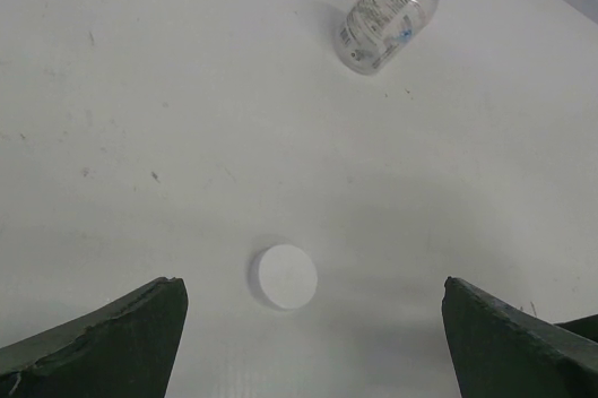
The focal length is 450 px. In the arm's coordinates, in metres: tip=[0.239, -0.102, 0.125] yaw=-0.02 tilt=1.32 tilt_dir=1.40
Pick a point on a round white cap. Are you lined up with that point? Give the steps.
Round white cap: at (284, 277)
Going straight down, the gripper lands at: (211, 335)
Gap right in the image ≈ 0.037 m
Gap up in the image ≈ 0.036 m
Image right, in the arm's axes = (cos(yaw), sin(yaw)) = (cos(-0.02), sin(-0.02)) = (1.000, -0.020)
Image up, in the arm's axes = (-sin(yaw), cos(yaw)) = (0.020, 1.000)
Move = gap right × image right + gap up × image up = 0.037 × (1.000, -0.020) + 0.036 × (0.020, 1.000) = (0.038, 0.035) m
Target = tip + move = (0.239, -0.102) + (0.038, 0.035) = (0.277, -0.067) m
Distance to move = √(0.038² + 0.035²) = 0.052 m
Lined up (within 0.02 m)? 0.052 ≥ 0.02, so no
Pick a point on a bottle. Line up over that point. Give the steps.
Bottle: at (399, 2)
Going straight down, the gripper lands at: (211, 335)
Gap right in the image ≈ 0.088 m
Gap up in the image ≈ 0.223 m
Image right, in the arm's axes = (cos(yaw), sin(yaw)) = (cos(-0.02), sin(-0.02)) = (1.000, -0.020)
Image up, in the arm's axes = (-sin(yaw), cos(yaw)) = (0.020, 1.000)
Move = gap right × image right + gap up × image up = 0.088 × (1.000, -0.020) + 0.223 × (0.020, 1.000) = (0.092, 0.221) m
Target = tip + move = (0.239, -0.102) + (0.092, 0.221) = (0.331, 0.119) m
Distance to move = √(0.092² + 0.221²) = 0.239 m
Lined up before the move (within 0.02 m)? 0.239 ≥ 0.02, so no
